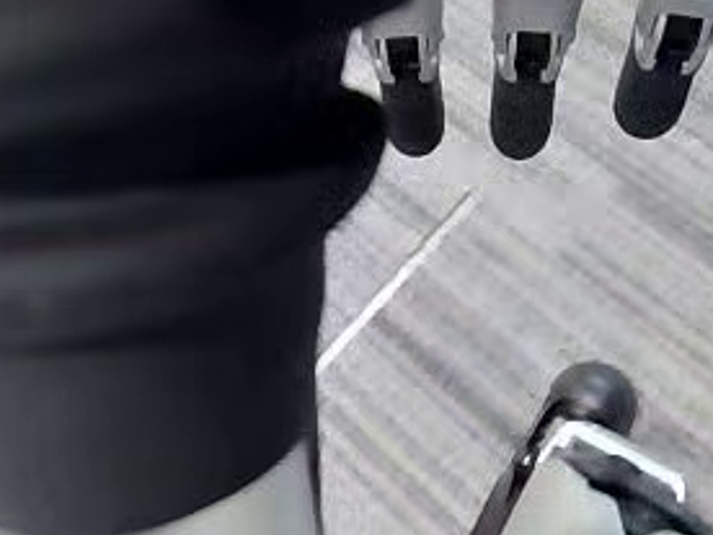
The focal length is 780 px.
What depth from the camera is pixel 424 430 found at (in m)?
0.560

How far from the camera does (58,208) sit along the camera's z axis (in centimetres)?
5.6

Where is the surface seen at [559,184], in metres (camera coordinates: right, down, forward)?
(0.153, -0.062, 0.577)

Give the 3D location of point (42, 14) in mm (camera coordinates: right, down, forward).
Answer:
(-18, -15, 49)

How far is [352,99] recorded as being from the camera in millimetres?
64

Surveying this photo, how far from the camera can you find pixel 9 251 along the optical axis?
55 millimetres

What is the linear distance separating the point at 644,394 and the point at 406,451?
17.0 cm

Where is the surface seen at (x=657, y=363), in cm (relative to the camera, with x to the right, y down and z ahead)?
(20.6, 6.7, 51.7)

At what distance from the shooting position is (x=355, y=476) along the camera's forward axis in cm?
56.9

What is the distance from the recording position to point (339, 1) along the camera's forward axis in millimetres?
57

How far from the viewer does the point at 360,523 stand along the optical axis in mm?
558

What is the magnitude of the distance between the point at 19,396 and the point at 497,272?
0.527 metres

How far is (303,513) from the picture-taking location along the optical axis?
0.080m

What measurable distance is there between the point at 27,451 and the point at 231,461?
15 mm

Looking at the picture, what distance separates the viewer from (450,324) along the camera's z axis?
22.60 inches

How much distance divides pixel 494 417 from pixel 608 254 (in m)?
0.142

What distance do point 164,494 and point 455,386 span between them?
50.3cm
